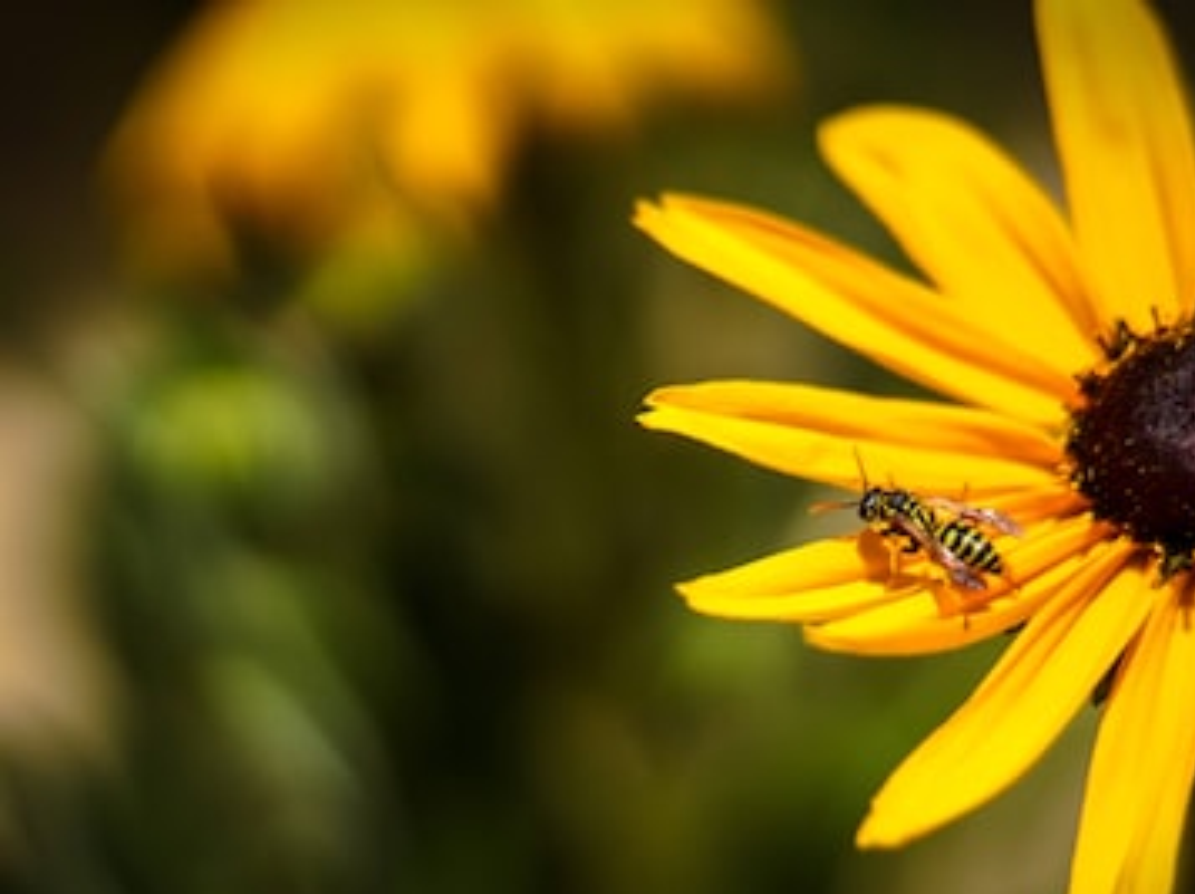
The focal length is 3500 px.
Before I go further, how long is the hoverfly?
0.011 meters
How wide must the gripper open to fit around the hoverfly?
0.003 meters
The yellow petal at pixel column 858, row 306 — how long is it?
0.028 meters
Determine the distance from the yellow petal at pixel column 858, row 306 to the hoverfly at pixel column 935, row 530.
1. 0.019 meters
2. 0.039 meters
1. 0.019 meters
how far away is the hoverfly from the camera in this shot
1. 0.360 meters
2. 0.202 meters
2. 0.202 meters
